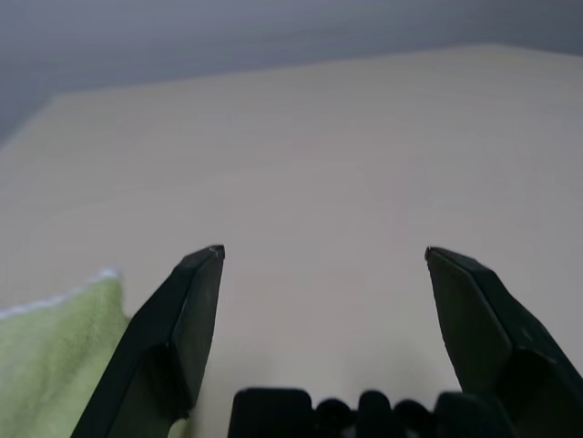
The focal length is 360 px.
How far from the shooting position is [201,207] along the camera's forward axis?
392mm

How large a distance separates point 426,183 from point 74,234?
14.91 inches

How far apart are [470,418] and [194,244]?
0.974 ft

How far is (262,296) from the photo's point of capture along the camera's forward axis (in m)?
0.269

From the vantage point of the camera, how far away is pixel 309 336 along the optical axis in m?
0.233

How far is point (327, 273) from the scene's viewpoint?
0.929 ft

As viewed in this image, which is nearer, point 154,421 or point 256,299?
point 154,421

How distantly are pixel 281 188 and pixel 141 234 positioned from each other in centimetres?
15.7

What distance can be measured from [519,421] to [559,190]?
0.361 meters

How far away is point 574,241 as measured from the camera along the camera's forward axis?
0.936 ft

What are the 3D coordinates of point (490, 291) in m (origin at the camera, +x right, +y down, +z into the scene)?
(0.050, 0.017, 0.089)

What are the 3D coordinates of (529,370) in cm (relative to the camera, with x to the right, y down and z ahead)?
(4.8, 3.0, 7.1)

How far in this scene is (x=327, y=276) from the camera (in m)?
0.280

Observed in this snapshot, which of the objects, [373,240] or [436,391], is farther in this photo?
[373,240]

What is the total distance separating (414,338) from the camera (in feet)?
0.730

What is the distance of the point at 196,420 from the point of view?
0.635 feet

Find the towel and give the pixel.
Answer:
[50, 350]

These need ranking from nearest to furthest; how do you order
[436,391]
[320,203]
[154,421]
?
[154,421], [436,391], [320,203]
